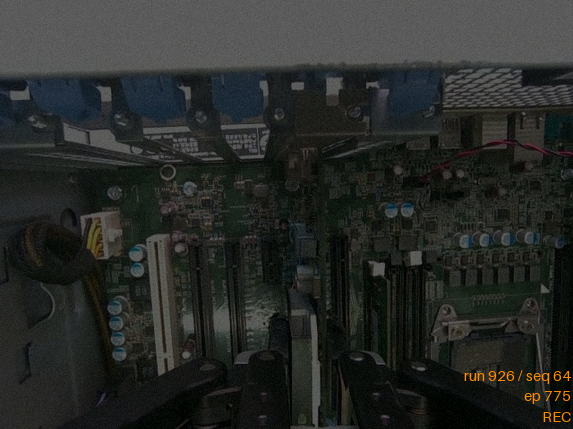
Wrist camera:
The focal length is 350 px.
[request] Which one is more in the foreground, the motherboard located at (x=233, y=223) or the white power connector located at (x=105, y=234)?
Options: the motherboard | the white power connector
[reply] the white power connector
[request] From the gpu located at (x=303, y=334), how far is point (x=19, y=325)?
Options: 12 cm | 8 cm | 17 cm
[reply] 12 cm
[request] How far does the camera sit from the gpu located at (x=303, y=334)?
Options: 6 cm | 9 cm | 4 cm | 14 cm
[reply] 14 cm
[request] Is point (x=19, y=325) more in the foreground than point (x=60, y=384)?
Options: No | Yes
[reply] Yes
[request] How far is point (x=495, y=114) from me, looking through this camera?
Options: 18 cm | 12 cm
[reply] 18 cm
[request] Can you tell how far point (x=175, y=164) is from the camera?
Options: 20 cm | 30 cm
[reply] 20 cm
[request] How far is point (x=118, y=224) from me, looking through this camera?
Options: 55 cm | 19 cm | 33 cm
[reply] 19 cm
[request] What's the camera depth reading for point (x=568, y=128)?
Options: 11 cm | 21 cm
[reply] 21 cm
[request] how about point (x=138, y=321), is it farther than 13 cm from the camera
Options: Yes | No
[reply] Yes
